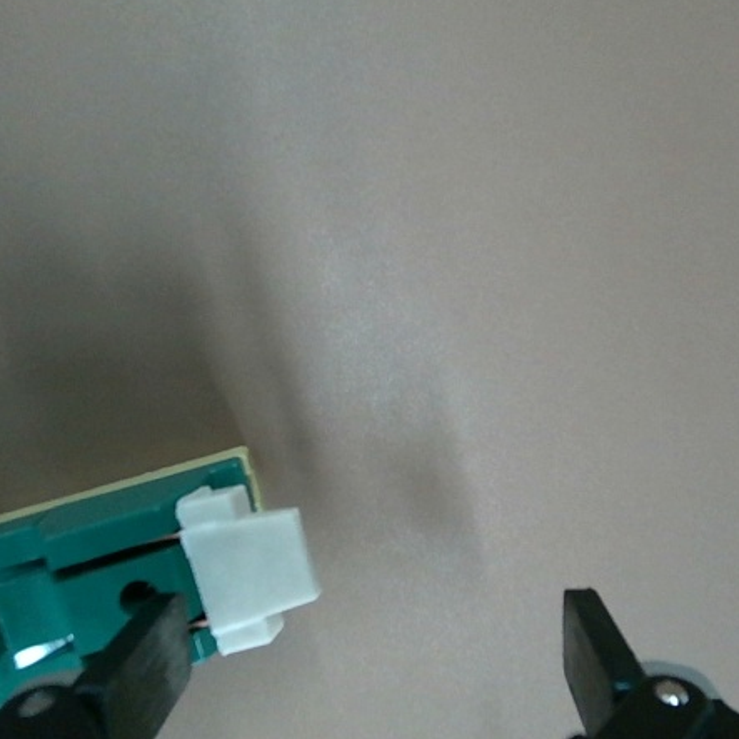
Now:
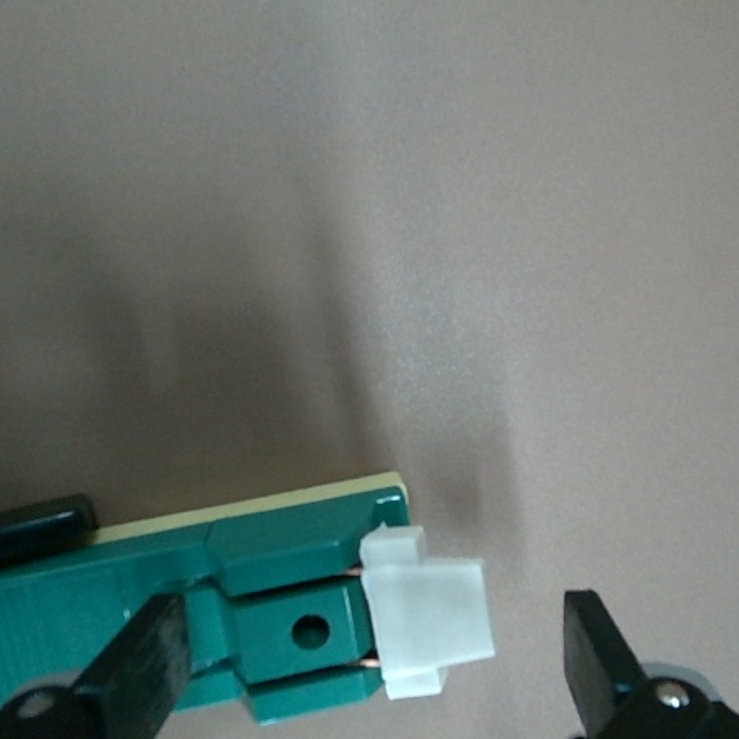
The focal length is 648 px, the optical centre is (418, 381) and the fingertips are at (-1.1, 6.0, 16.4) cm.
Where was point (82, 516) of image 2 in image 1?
out of view
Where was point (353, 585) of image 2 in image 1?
[177, 548]
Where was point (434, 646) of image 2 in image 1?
[258, 596]
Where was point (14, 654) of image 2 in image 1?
out of view
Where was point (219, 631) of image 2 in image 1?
[51, 609]
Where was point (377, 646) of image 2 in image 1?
[204, 603]
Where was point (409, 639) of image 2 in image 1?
[233, 593]
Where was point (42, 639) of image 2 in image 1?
out of view
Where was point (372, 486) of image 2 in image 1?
[214, 460]
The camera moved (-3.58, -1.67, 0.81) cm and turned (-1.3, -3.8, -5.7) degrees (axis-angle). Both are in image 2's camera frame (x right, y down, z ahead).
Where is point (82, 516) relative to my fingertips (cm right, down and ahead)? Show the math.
Same point in image 1: out of view, so can't triangulate
Depth ≈ 16.9 cm
Right of the camera = (x - centre x) · depth / focal length = (82 - 418) · 16.9 / 648 = -8.8 cm
Down from the camera = (y - centre y) · depth / focal length = (516 - 381) · 16.9 / 648 = 3.5 cm
From the fingertips = (right, down, depth) - fingertips = (-8.8, 3.5, 16.9) - (-1.1, 6.0, 16.4) = (-7.7, -2.5, 0.5) cm
Would the fingertips close on that exact spot? no
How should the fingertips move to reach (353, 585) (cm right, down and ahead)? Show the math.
Same point in image 1: (177, 548)
Lens distortion: small
Without the rotation = (177, 548) rotated by (1.3, 3.8, 5.7) degrees = (212, 507)
Parallax in x = 212 - 353 = -141 px
Pixels from centre = 212 - 418 = -206 px
Depth = (focal length · move right - pixels from centre · move ahead) / parallax = (648 · (-3.58) - (-206) · 0.81) / (-141) = (-2319.84 - (-166.86)) / (-141) = -2152.98 / (-141) = 15.3 cm
Right of the camera = (x - centre x) · depth / focal length = (353 - 418) · 15.3 / 648 = -1.5 cm
Down from the camera = (y - centre y) · depth / focal length = (585 - 381) · 15.3 / 648 = 4.8 cm
From the fingertips = (right, down, depth) - fingertips = (-1.5, 4.8, 15.3) - (-1.1, 6.0, 16.4) = (-0.4, -1.2, -1.1) cm
Would the fingertips close on that exact spot? maybe
